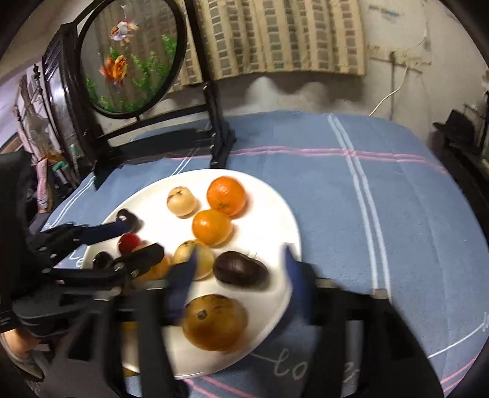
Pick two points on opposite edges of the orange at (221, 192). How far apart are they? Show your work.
True span ~ 4.4 cm
Endpoints: (208, 187), (245, 203)
Span in pixels = sqrt((245 - 208)**2 + (203 - 187)**2) = 40 px
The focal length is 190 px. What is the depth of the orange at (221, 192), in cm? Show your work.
Distance = focal length * true span / span in pixels = 190 * 4.4 / 40 = 20.9 cm
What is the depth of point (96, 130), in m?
0.350
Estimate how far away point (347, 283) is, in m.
0.133
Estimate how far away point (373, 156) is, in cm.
23.8
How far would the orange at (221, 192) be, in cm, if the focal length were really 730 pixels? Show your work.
Distance = focal length * true span / span in pixels = 730 * 4.4 / 40 = 80.3 cm
